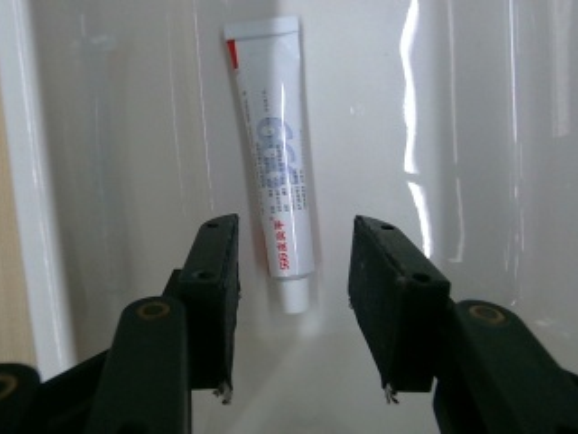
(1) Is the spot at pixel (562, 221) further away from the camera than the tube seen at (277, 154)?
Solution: yes
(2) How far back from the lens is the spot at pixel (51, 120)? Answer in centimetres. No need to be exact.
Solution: roughly 19 cm
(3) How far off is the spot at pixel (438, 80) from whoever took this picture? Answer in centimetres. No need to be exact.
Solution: roughly 20 cm
